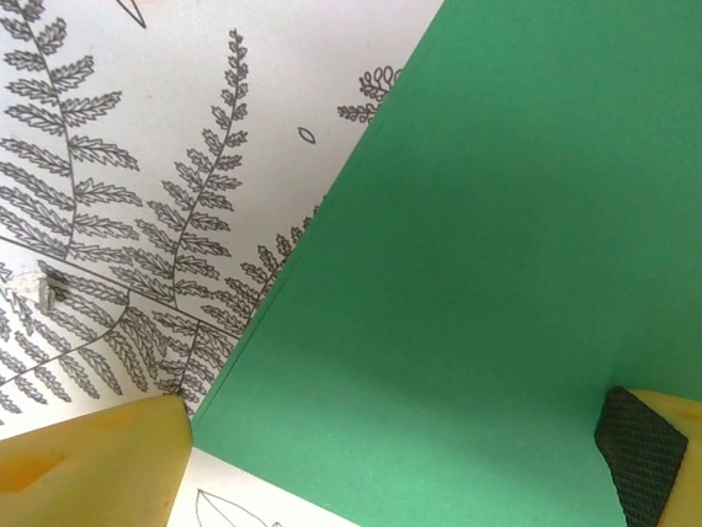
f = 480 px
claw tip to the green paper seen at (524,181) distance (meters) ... 0.050
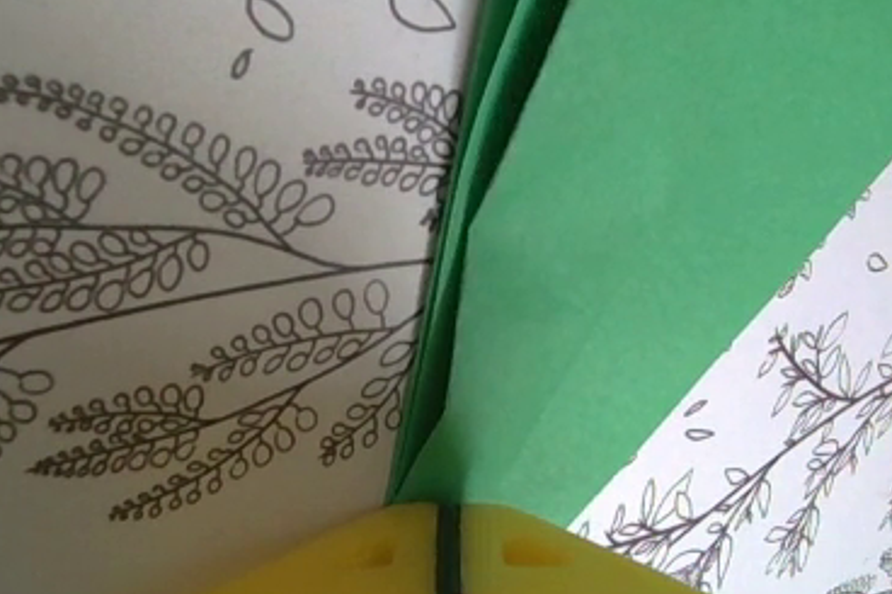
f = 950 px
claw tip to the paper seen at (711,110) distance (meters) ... 0.053
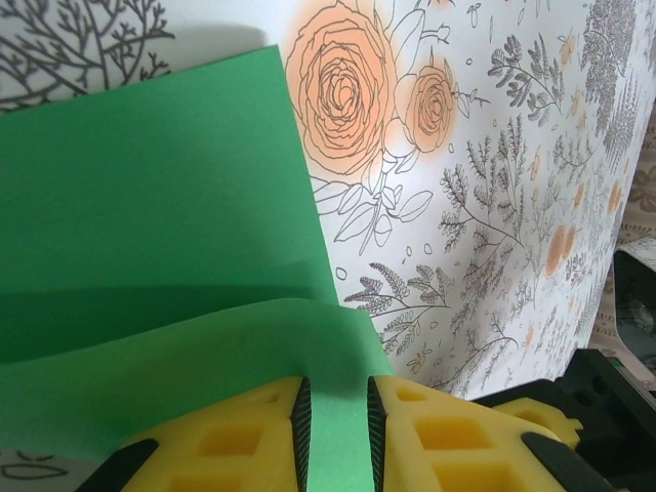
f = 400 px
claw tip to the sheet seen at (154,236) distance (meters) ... 0.055
